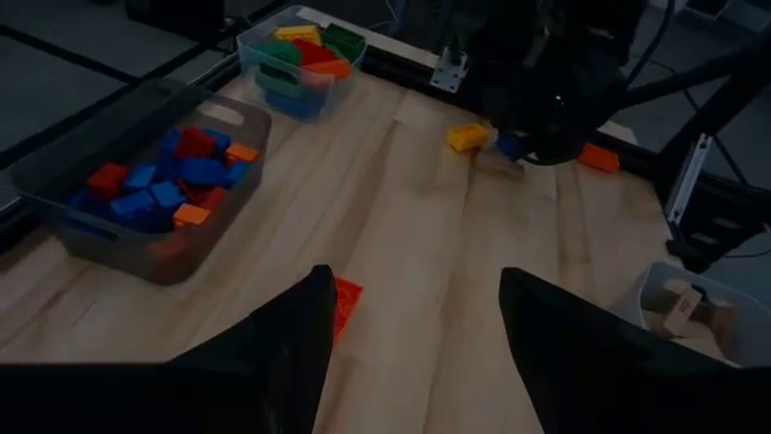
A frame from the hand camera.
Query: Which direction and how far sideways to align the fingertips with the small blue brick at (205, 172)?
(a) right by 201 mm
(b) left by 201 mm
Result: (b)
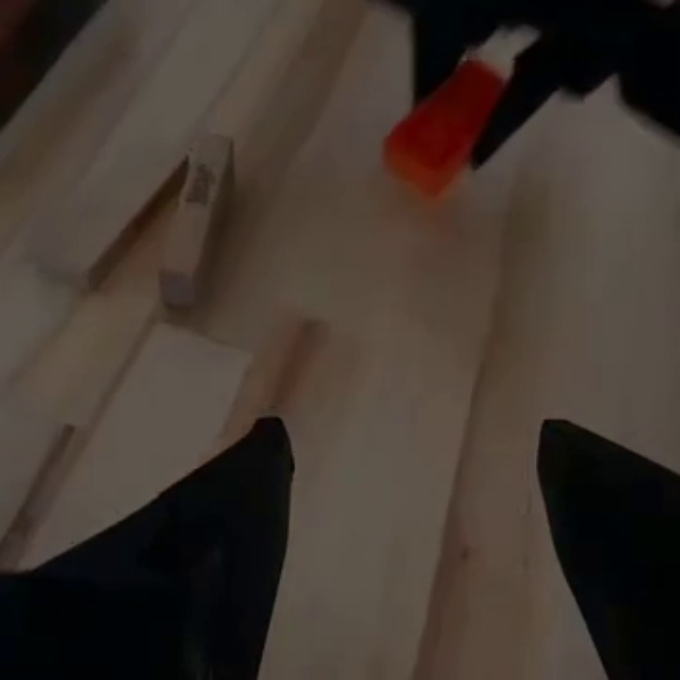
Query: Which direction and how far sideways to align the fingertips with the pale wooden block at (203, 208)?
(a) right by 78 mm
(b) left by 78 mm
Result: (b)
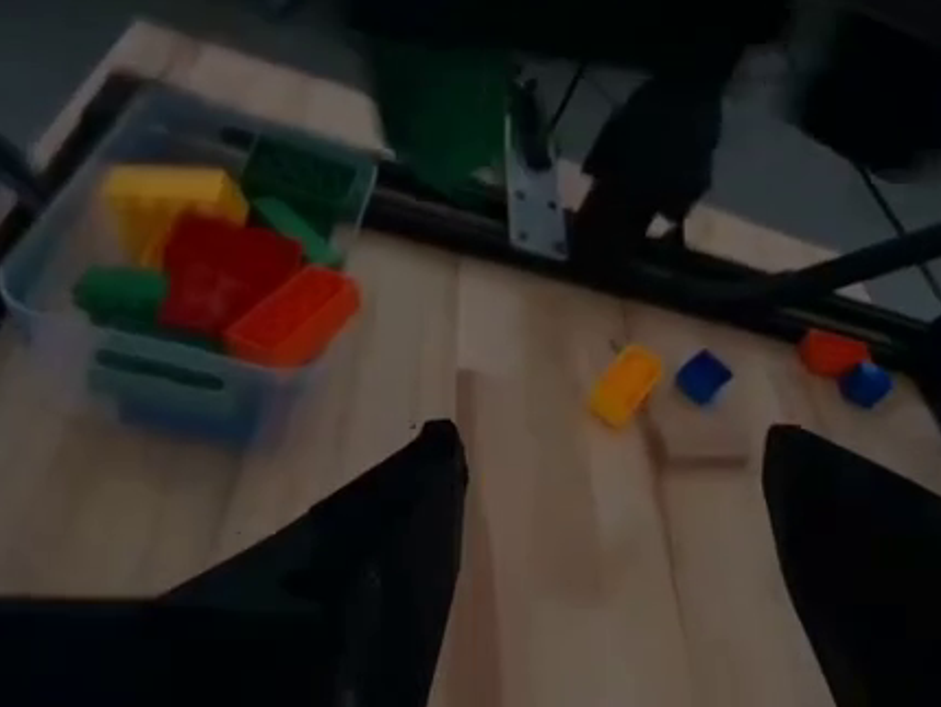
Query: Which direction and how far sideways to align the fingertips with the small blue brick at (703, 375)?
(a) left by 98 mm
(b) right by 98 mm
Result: (b)
